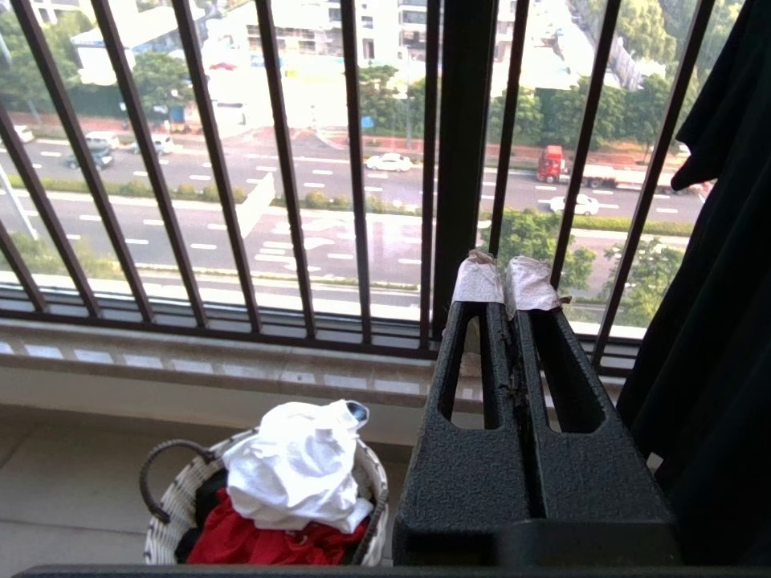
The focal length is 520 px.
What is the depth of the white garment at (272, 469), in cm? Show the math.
Actual size ≈ 19.0 cm
Opposite edges: (228, 471), (353, 466)
Size in pixels = √((353 − 228)² + (471 − 466)²) = 125 px
Depth = focal length × actual size / size in pixels = 520 × 19.0 / 125 = 79.0 cm
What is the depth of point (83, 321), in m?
1.31
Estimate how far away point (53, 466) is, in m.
1.28
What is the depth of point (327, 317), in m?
1.31
